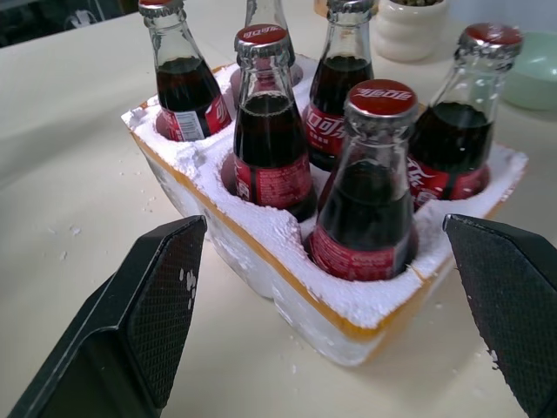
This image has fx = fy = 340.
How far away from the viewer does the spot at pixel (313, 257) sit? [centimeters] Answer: approximately 19.0 cm
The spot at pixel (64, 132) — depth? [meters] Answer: approximately 0.439 m
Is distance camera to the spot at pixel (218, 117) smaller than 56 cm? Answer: yes
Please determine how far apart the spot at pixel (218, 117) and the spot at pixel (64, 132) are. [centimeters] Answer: approximately 28.9 cm
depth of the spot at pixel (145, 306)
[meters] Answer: approximately 0.063 m
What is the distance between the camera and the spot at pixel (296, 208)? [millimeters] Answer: approximately 217 mm
